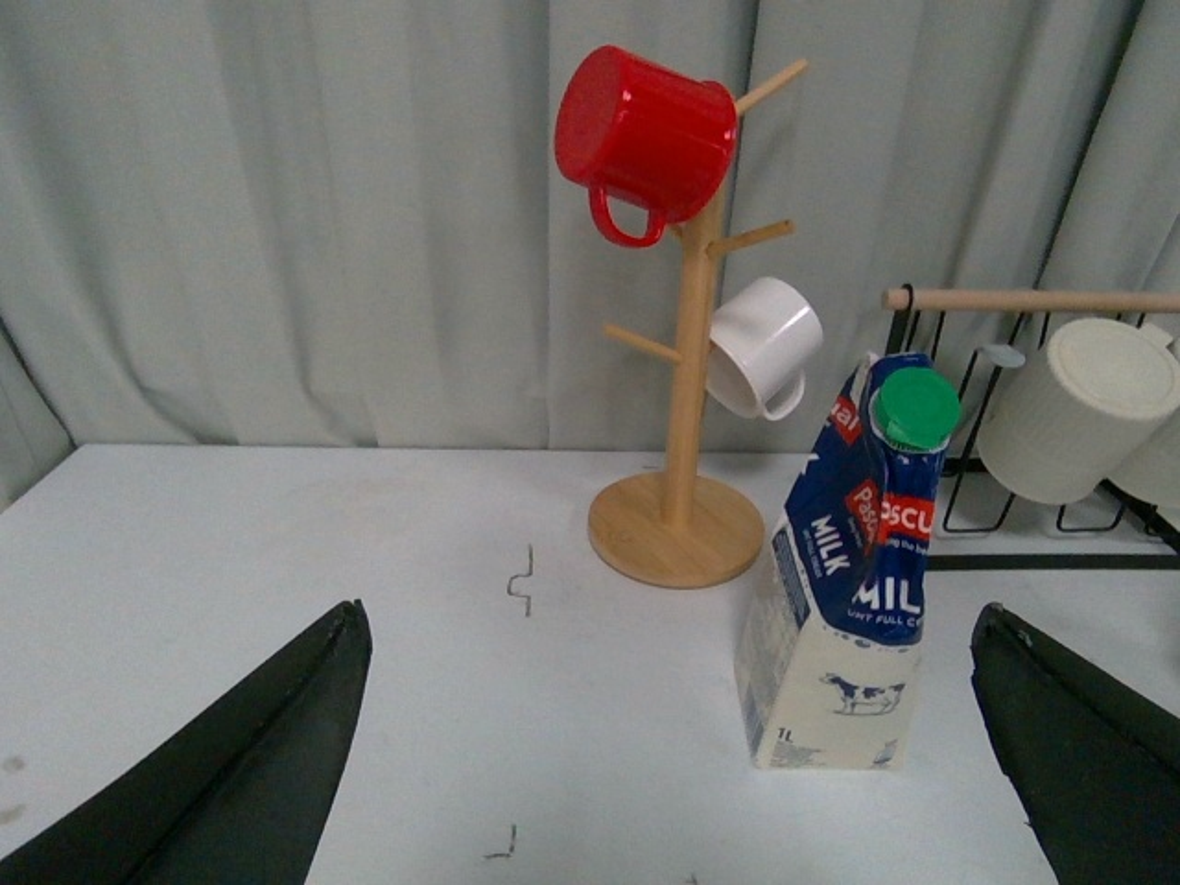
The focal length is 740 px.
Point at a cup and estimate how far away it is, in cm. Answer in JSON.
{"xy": [767, 332], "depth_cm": 45.7}
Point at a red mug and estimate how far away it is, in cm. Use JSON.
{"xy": [646, 137], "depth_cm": 34.3}
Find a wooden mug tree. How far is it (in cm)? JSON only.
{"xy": [673, 526], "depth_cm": 51.7}
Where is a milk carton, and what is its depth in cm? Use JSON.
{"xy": [830, 653], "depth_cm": 31.0}
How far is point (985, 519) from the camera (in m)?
0.548
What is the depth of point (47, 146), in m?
0.464
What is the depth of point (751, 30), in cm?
43.7
